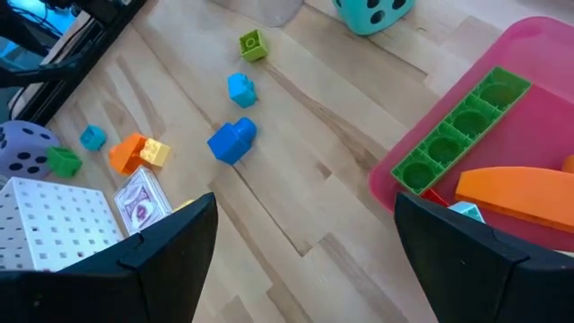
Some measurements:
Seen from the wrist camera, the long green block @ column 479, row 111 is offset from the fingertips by 15.5 centimetres to the right.
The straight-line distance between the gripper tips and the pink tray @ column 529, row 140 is 25.3 centimetres.
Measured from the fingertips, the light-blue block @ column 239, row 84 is 29.1 centimetres away.
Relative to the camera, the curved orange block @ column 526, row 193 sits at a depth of 21.8 centimetres.
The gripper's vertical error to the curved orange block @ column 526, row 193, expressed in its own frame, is 4.4 centimetres down.
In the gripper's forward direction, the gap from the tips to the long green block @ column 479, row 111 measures 15.0 centimetres.
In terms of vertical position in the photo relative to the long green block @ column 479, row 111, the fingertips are further down.
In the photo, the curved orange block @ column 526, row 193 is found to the right of the gripper.
